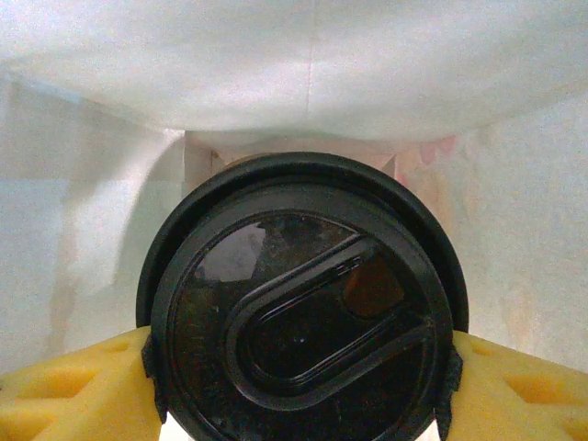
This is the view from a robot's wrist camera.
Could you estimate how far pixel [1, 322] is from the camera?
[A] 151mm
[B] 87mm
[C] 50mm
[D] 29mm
B
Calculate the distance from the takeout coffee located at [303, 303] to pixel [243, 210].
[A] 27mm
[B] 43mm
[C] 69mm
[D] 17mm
A
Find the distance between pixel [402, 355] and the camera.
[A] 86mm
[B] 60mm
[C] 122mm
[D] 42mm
A
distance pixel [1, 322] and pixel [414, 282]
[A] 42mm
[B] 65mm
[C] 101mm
C
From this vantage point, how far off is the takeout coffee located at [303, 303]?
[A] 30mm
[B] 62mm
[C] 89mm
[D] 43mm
C
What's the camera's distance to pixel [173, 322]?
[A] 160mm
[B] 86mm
B
